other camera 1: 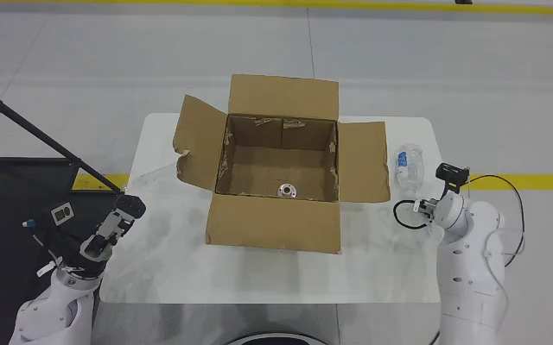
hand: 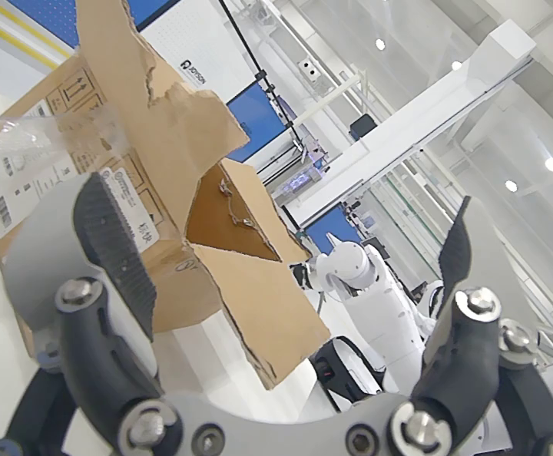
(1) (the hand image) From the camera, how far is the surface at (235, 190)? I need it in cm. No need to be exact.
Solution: about 61 cm
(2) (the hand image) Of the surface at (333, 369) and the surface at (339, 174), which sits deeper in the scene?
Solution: the surface at (339, 174)
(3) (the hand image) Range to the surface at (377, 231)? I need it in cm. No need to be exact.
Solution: about 706 cm
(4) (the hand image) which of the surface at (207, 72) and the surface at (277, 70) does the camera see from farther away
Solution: the surface at (277, 70)
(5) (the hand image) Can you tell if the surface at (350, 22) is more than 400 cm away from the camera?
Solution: yes
